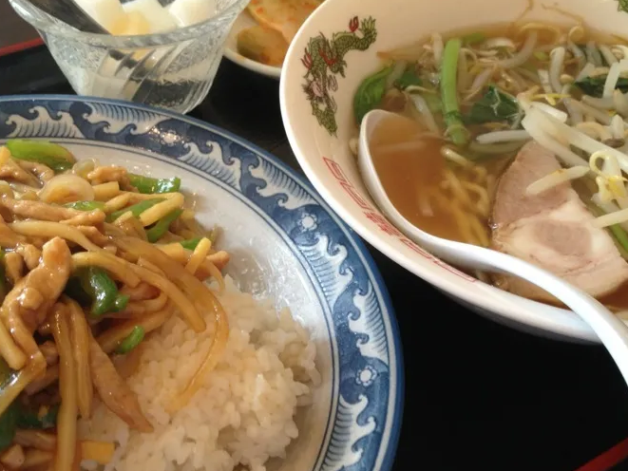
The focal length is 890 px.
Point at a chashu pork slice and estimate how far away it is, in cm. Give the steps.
Position in the image: (553, 231)
Edge pixels: (505, 170), (604, 293)
Apparent size = sqrt((604 - 505)^2 + (293 - 170)^2) = 158 px
Physical size: about 5.4 cm
Distance = focal length * physical size / apparent size = 890 * 5.4 / 158 = 30.4 cm
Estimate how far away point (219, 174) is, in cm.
34.1
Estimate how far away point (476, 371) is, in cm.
29.6
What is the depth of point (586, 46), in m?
0.378
